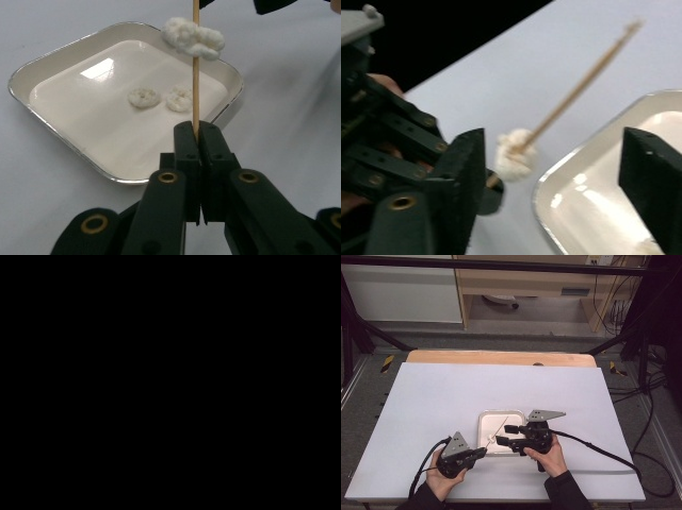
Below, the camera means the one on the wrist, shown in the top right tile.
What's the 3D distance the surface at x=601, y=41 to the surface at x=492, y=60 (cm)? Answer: 16.8
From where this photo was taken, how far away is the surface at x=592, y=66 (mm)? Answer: 319
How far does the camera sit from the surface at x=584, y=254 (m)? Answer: 0.174
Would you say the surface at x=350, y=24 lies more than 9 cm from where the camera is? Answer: yes
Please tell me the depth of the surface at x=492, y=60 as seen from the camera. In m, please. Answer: 0.442
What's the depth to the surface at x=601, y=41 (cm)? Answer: 34.9
